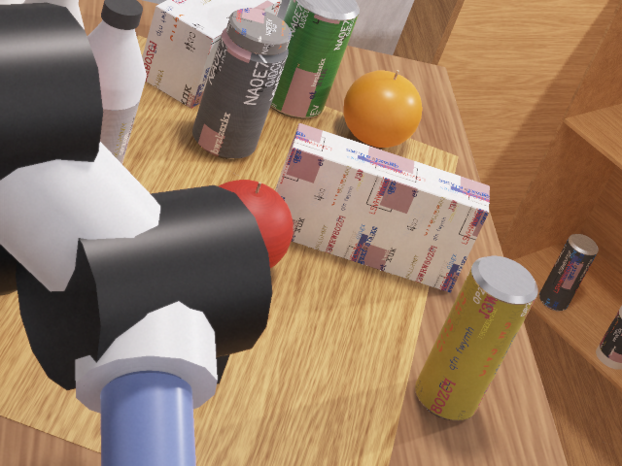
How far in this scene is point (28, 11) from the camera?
77.5 centimetres

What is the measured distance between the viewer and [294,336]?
114.2 centimetres

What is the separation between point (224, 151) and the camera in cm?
129.4

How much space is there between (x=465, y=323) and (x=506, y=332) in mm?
32

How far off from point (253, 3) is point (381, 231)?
299 mm

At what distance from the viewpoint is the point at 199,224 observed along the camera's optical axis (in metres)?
0.83

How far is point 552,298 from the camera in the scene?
7.829 feet

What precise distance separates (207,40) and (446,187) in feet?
0.90

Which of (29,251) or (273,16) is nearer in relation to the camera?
(29,251)

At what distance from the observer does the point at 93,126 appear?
2.537ft

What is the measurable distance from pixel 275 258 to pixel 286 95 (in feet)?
0.89

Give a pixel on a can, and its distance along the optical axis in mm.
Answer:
[475, 337], 1064 mm

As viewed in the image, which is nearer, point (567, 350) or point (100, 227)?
point (100, 227)

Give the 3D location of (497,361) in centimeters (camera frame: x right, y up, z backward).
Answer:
(14.2, -9.8, -108.3)

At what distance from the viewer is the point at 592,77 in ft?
7.31

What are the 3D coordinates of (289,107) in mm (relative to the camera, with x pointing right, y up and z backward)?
(-21, 123, -1385)

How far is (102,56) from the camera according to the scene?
109.0 cm

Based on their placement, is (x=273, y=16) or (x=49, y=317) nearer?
(x=49, y=317)
